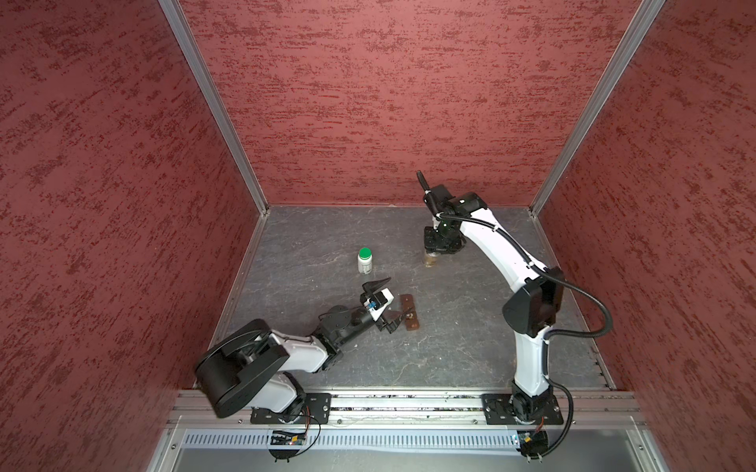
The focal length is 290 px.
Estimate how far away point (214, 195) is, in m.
0.941
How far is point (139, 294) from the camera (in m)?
0.651
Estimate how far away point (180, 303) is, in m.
0.785
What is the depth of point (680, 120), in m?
0.655
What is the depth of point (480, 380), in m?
0.810
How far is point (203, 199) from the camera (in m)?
0.876
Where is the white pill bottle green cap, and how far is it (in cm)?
(365, 256), 95.7 cm
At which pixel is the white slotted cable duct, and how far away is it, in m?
(232, 439), 0.723 m
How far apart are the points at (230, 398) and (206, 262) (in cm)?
60.6
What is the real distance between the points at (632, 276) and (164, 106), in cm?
131.6
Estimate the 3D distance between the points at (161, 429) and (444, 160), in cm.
116.6
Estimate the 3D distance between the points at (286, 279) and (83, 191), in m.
0.586
